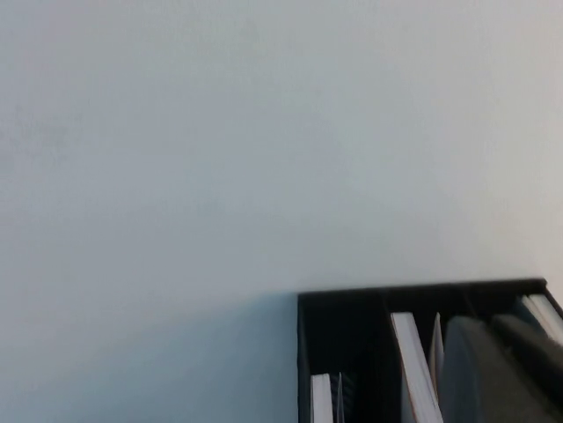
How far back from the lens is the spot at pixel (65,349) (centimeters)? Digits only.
60.6

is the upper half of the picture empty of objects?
yes, just a plain pale surface

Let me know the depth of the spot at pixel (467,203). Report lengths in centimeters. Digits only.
49.9

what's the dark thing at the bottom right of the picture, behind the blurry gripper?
a black holder with slots

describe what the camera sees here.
most of the view is a blank, pale bluish-white surface. at the bottom right there's a black divided holder with thin white items standing in it, and a blurry dark shape, probably part of the gripper, covers the corner.

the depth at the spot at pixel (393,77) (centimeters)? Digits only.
42.1

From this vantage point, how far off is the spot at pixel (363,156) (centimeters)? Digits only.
46.5

